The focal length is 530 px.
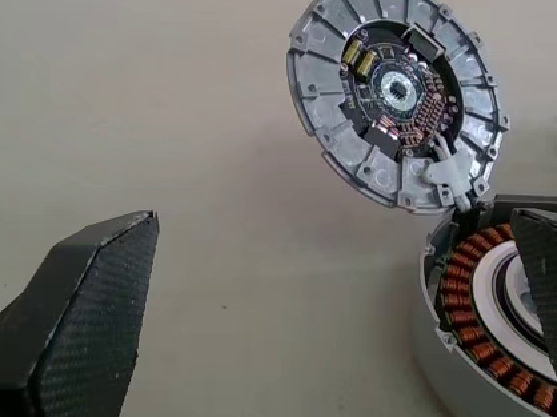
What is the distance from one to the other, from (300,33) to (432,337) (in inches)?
3.59

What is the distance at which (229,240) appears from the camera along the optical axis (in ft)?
0.601

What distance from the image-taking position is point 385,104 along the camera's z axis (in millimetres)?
160

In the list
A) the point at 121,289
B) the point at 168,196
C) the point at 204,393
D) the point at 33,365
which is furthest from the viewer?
the point at 168,196

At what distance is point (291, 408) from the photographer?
0.142m

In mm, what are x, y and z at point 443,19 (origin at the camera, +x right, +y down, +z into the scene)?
(55, -63, 170)

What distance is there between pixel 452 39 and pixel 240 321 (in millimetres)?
115

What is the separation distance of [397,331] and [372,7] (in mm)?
101

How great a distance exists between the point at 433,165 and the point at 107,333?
116mm

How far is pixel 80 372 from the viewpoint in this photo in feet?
0.218

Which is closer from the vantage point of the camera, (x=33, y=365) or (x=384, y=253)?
(x=33, y=365)

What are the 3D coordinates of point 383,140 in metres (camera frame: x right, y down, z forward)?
(0.031, -0.020, 0.157)

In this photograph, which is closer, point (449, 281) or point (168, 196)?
point (449, 281)

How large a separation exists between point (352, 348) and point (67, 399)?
10.6 centimetres

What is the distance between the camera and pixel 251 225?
0.188 meters

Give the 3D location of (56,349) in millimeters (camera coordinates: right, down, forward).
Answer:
(-26, 16, 61)

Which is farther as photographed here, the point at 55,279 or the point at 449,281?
the point at 449,281

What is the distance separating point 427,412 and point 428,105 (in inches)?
3.59

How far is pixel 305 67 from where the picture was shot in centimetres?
14.8

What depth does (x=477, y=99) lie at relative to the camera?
173 millimetres

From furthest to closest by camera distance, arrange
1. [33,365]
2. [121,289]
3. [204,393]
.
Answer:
[204,393] > [121,289] > [33,365]

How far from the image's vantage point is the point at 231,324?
0.519 ft

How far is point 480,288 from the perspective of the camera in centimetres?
14.4
